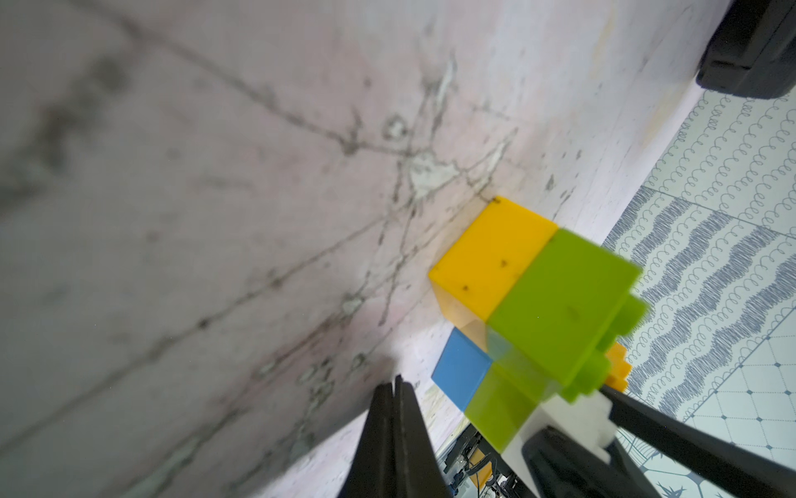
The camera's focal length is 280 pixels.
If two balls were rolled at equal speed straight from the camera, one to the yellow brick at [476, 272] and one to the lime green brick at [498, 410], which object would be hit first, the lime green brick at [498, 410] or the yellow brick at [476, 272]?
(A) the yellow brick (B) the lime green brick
A
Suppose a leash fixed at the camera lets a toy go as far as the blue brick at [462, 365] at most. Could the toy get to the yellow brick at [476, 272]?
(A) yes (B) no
A
